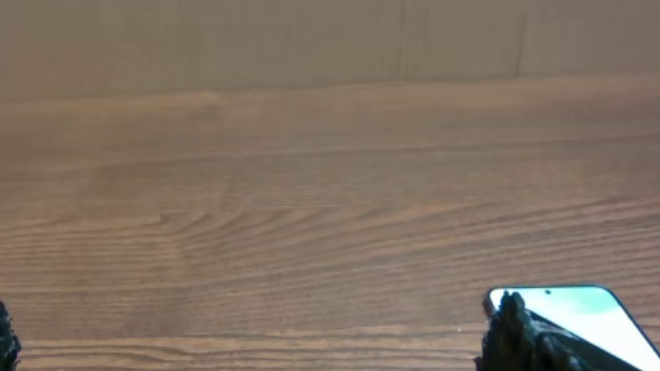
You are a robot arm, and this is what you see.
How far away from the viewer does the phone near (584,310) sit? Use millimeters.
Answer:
289
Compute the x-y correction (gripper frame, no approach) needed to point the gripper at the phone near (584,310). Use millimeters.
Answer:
190 to the right and 137 down
